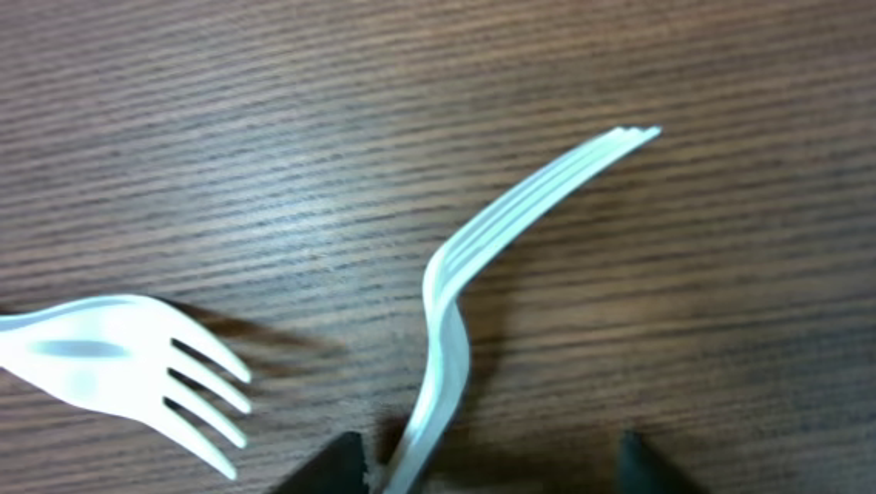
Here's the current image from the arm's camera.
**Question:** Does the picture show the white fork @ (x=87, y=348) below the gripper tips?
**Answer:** no

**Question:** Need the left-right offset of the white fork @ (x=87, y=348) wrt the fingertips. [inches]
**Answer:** left by 3.4

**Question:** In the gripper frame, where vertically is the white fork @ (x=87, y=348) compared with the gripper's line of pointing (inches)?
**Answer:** up by 0.5

